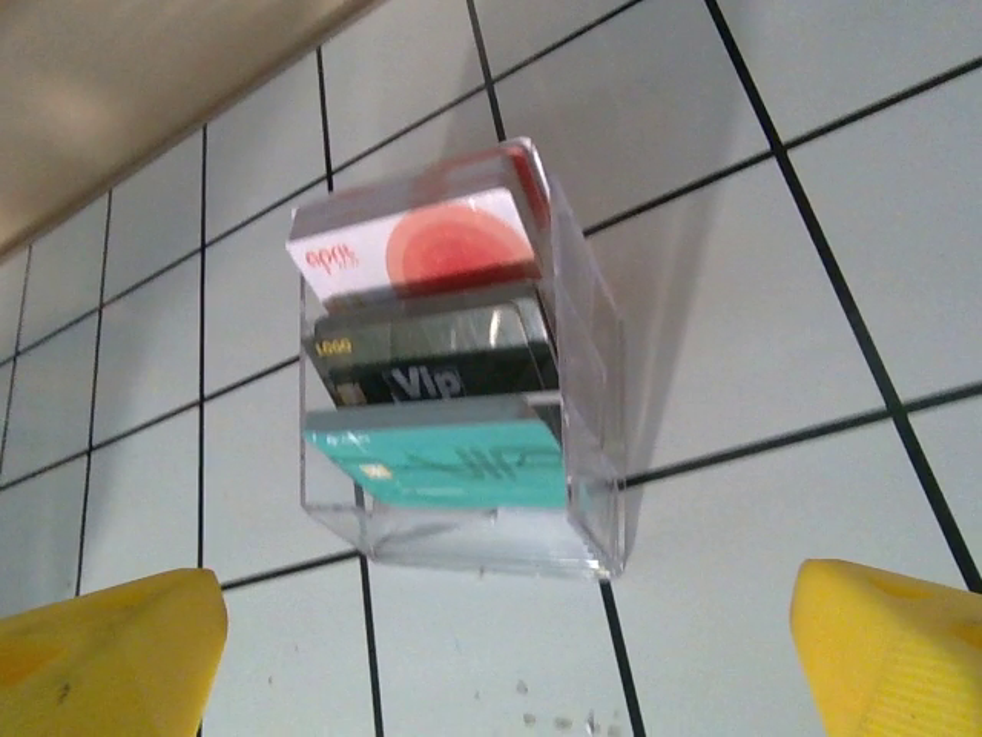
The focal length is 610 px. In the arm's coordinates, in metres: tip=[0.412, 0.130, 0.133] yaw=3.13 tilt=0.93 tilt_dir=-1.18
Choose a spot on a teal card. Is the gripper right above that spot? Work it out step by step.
Teal card: pixel (482, 464)
Where the gripper would land: (678, 600)
Gap right in the image ≈ -0.048 m
Gap up in the image ≈ 0.042 m
Image right, in the arm's axes = (cos(yaw), sin(yaw)) = (cos(3.13), sin(3.13)) = (-1.000, 0.012)
Image up, in the arm's axes = (-sin(yaw), cos(yaw)) = (-0.012, -1.000)
Move = gap right × image right + gap up × image up = -0.048 × (-1.000, 0.012) + 0.042 × (-0.012, -1.000) = (0.047, -0.043) m
Goal = tip + move = (0.412, 0.130) + (0.047, -0.043) = (0.459, 0.087) m
Distance to move = √(0.047² + (-0.043)²) = 0.064 m
Lined up (within 0.02 m)? 0.064 ≥ 0.02, so no
